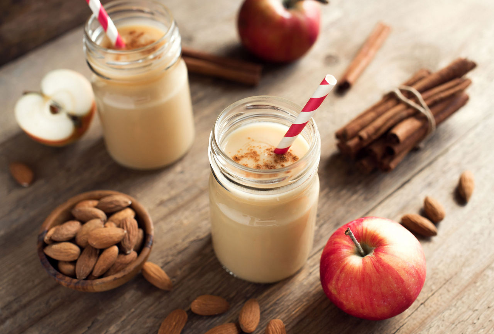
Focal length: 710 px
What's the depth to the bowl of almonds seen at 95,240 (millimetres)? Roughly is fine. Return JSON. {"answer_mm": 509}
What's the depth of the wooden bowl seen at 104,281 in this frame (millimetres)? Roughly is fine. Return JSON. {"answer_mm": 499}
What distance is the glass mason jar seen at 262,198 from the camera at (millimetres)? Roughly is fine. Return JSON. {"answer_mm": 469}
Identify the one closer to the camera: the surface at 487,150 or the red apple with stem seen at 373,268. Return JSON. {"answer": "red apple with stem seen at 373,268"}
